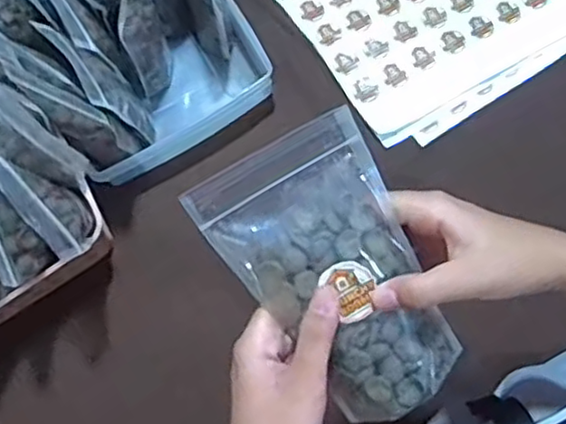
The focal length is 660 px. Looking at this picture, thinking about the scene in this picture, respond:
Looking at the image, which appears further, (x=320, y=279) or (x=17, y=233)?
(x=17, y=233)

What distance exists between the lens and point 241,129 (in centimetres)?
72.4

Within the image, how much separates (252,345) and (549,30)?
54.5 cm

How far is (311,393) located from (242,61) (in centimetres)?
45.2

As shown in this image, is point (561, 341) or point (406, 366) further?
point (561, 341)

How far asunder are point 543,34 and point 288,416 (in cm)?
55.1

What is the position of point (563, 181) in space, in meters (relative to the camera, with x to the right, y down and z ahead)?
(0.319, -0.034, 0.721)

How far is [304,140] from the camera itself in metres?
0.37

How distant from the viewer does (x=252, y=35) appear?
69.4 centimetres

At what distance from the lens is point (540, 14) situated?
720 millimetres

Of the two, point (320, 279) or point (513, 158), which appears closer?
point (320, 279)

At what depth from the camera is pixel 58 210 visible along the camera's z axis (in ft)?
1.91

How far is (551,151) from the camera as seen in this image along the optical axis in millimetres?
720

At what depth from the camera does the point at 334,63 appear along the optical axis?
28.38 inches

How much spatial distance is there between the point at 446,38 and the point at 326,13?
0.14m

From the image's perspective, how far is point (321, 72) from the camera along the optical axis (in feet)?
2.37

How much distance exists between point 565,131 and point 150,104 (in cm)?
45.8

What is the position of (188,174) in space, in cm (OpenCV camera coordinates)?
(-9.7, -4.1, 72.5)

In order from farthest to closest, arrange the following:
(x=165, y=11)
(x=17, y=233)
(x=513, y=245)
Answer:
(x=165, y=11)
(x=17, y=233)
(x=513, y=245)

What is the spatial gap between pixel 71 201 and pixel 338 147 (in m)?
0.31

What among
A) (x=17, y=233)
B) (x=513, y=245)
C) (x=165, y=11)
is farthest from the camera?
(x=165, y=11)

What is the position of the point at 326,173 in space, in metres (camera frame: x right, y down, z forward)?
(0.026, -0.023, 0.378)

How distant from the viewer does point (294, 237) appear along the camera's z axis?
0.38 meters
